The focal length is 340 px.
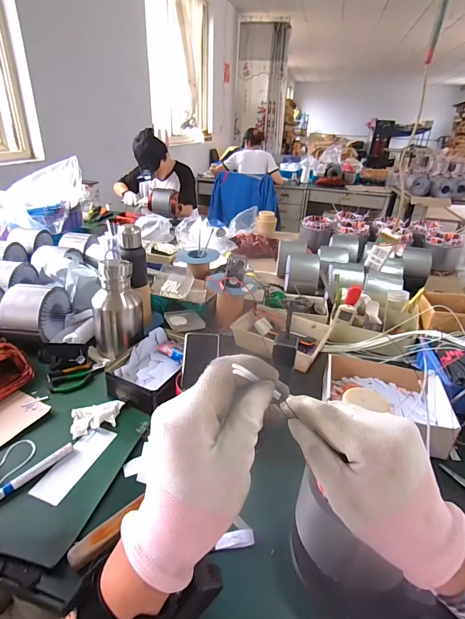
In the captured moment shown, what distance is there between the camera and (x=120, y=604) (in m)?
0.214

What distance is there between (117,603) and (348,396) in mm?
469

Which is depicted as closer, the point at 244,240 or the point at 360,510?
the point at 360,510

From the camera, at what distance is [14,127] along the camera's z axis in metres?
2.057

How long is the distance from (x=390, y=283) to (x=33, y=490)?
1036mm

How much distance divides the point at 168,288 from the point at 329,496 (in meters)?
0.896

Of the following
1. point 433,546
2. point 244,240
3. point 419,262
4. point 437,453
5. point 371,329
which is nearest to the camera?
point 433,546

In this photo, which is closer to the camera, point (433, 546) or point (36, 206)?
point (433, 546)

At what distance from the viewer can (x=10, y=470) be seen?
1.935ft

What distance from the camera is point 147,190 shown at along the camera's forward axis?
2.147 m

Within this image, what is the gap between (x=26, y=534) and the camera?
1.644ft

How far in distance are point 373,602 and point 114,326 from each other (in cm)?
70.7

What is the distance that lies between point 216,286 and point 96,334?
34.7cm

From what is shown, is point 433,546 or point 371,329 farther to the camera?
point 371,329

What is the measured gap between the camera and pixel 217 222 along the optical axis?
6.338 ft

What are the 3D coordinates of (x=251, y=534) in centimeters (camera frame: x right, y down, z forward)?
(2.8, 33.5, 52.1)

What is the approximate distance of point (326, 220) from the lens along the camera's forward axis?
64.53 inches

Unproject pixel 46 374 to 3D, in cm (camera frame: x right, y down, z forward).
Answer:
(-44.2, 15.3, 80.8)

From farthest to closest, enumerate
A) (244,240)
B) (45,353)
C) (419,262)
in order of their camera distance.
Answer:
(244,240)
(419,262)
(45,353)

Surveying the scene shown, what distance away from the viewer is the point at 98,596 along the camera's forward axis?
218 millimetres

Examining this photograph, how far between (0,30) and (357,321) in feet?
8.200

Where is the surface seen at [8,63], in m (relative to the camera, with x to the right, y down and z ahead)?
(-1.327, -1.460, 1.951)

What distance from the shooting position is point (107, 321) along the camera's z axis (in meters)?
0.844
